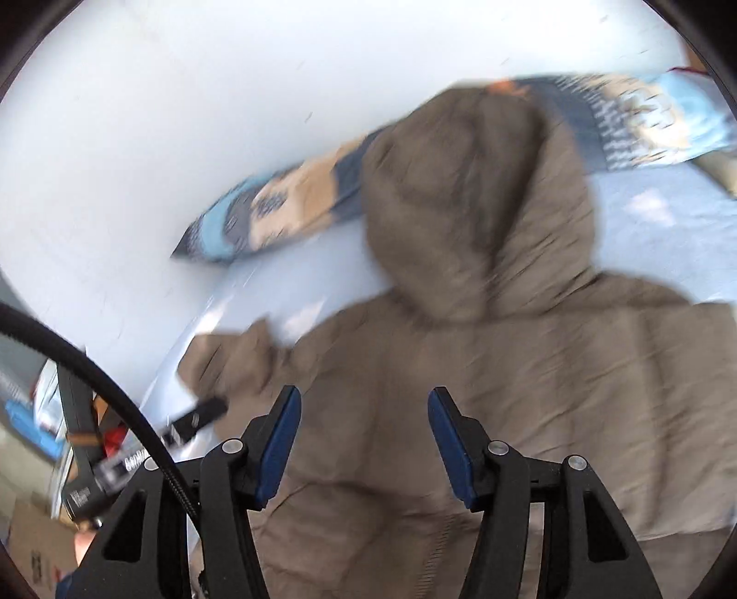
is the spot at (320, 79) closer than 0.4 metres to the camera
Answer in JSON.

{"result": false}

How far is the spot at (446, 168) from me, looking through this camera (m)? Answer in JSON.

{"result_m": 0.308}

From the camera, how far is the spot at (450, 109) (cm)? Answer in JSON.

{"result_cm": 25.1}

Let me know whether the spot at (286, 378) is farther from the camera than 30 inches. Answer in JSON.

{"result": false}

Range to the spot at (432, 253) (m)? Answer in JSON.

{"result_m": 0.301}

